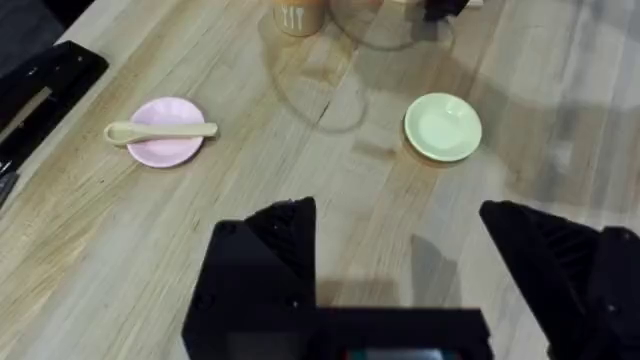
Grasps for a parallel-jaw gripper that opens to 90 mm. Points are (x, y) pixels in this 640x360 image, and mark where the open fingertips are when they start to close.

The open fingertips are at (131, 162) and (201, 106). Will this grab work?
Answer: Yes

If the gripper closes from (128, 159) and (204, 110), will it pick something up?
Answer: Yes

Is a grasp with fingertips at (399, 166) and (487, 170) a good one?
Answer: No

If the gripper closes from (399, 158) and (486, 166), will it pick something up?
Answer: No

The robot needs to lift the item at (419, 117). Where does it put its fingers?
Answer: [[403, 108], [477, 153]]

